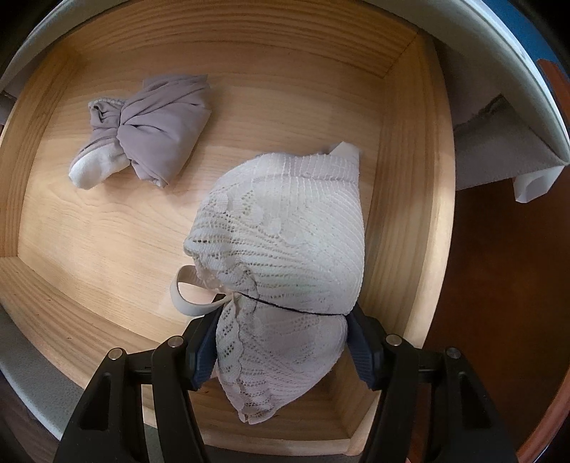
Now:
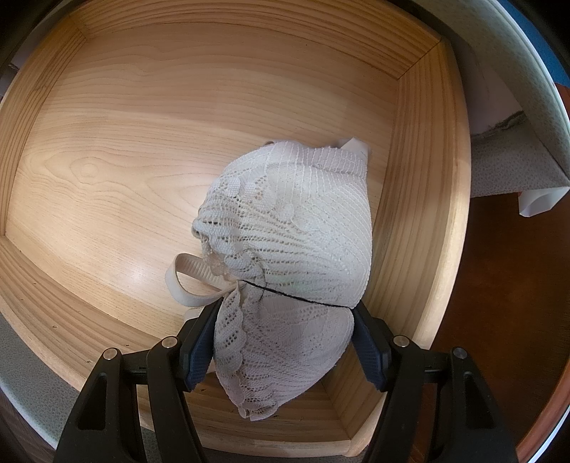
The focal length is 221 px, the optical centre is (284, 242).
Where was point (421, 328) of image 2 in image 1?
[412, 326]
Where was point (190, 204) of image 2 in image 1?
[189, 219]
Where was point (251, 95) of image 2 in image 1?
[238, 110]
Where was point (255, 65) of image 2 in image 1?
[241, 80]
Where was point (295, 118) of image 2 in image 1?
[282, 128]
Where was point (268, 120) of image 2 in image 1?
[256, 133]
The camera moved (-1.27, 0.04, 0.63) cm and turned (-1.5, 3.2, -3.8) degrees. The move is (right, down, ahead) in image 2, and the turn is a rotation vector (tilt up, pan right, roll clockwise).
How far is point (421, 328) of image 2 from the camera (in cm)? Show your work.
Same point in image 1: (412, 326)
Lens distortion: too large to triangulate
Depth by eye: about 8.4 cm
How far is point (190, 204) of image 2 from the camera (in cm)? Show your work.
Same point in image 1: (189, 219)
Lens distortion: too large to triangulate
Depth by eye: about 14.4 cm
